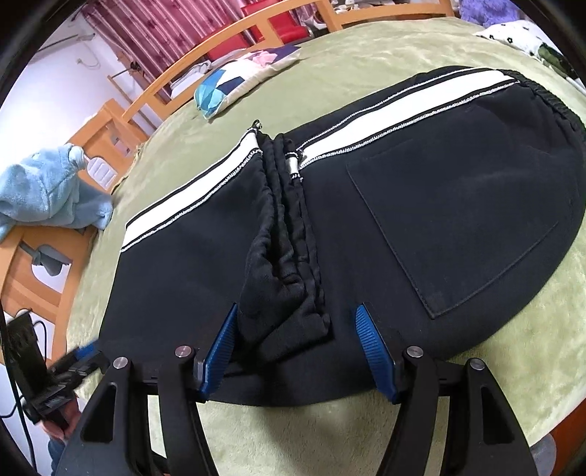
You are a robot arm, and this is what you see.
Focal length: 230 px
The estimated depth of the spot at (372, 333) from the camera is 8.3 centimetres.
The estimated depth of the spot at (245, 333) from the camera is 11.4 centimetres.
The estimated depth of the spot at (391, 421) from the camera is 8.9 centimetres.
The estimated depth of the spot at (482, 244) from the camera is 9.4 centimetres.
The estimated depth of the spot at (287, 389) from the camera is 11.4 centimetres.
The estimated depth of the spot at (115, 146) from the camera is 82.7 centimetres.
